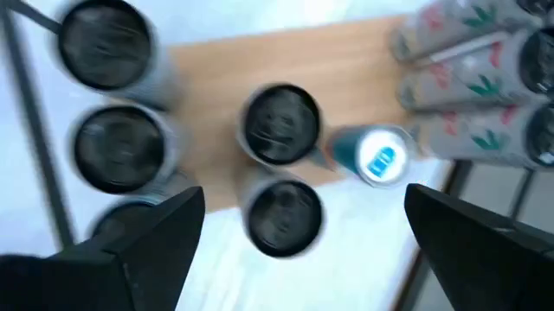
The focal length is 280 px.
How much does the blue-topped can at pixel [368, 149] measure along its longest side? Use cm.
The estimated length of the blue-topped can at pixel [368, 149] is 8.0cm.
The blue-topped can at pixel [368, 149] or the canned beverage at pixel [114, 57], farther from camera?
Of the blue-topped can at pixel [368, 149] and the canned beverage at pixel [114, 57], the one farther from the camera is the blue-topped can.
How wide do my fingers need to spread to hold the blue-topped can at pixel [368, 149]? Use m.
The breadth of the blue-topped can at pixel [368, 149] is about 0.047m.
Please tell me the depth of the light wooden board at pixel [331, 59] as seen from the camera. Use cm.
The camera sees the light wooden board at pixel [331, 59] at a depth of 35.0cm.
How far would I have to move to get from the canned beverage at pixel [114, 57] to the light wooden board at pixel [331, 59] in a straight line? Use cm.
From the canned beverage at pixel [114, 57] to the light wooden board at pixel [331, 59] it is 25.6cm.
